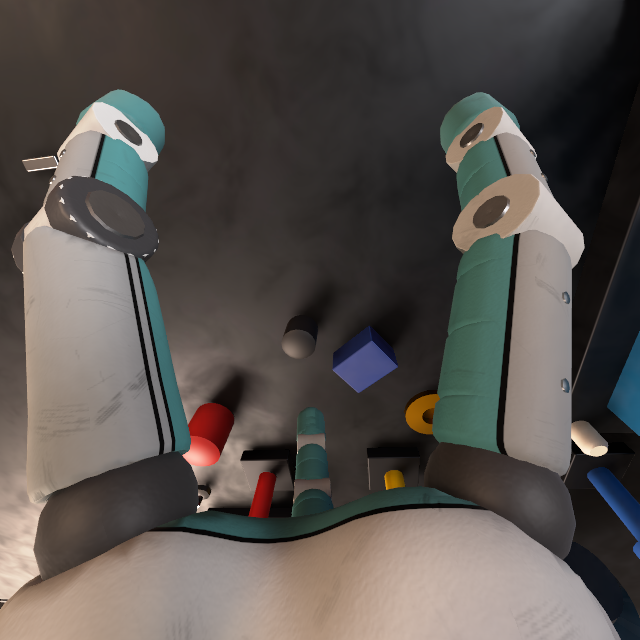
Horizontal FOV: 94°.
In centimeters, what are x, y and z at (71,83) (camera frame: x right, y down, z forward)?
(-20.5, -19.5, 24.3)

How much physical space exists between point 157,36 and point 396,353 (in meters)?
0.35

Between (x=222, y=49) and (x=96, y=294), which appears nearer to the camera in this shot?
(x=96, y=294)

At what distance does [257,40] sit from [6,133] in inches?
9.44

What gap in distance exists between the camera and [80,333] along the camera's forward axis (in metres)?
0.04

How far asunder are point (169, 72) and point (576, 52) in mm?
308

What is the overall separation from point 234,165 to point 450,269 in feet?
0.74

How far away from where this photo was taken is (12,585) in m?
0.71

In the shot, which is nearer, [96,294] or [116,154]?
[96,294]

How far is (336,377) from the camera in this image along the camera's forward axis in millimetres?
364

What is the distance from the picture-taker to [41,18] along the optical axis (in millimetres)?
226

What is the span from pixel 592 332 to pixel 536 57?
0.770 feet

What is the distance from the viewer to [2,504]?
0.55 m

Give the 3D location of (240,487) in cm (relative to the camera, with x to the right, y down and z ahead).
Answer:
(-12.8, 27.1, 47.8)

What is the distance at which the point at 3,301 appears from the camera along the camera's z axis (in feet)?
1.13

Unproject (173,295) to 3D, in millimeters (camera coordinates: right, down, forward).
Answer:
(-162, -27, 327)

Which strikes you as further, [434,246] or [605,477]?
[605,477]

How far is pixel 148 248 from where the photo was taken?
59 mm

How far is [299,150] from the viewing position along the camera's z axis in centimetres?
25.5

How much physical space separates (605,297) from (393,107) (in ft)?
0.81

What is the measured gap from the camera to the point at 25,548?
0.62 meters

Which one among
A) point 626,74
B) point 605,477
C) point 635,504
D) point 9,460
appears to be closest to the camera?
point 626,74

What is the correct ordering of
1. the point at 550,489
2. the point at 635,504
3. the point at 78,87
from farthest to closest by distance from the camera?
the point at 635,504 → the point at 78,87 → the point at 550,489
